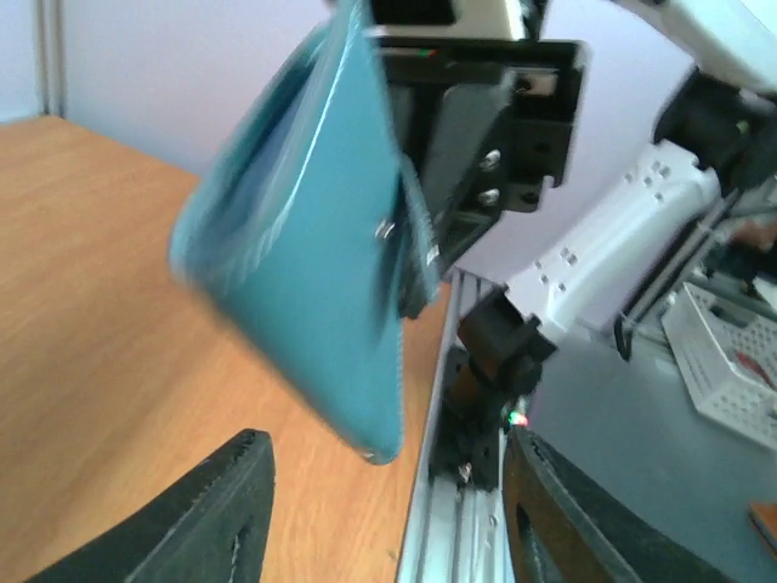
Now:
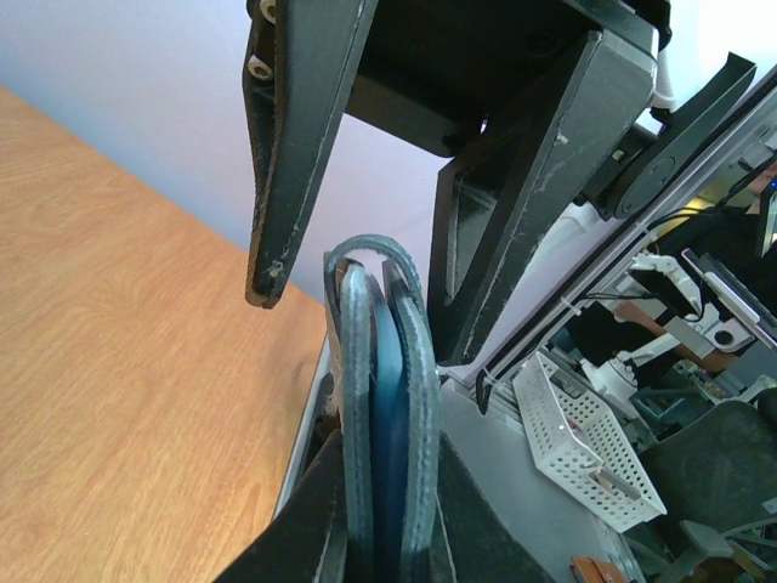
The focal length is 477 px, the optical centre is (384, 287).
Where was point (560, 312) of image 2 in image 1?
[699, 239]
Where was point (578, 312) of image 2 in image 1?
[721, 236]
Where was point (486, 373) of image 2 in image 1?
[623, 317]
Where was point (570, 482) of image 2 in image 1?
[741, 422]
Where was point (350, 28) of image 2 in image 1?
moved
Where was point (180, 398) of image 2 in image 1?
hidden
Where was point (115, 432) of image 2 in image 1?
[274, 425]
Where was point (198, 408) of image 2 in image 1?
hidden
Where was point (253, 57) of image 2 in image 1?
moved
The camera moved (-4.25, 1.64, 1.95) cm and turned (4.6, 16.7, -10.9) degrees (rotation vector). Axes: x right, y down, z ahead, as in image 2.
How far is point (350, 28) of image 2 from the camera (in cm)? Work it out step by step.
Same point in image 1: it moved, so can't triangulate
Depth by eye ≈ 8.5 cm
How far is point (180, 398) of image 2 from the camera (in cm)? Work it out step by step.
Same point in image 1: hidden, so can't triangulate
Depth by eye ≈ 42.0 cm
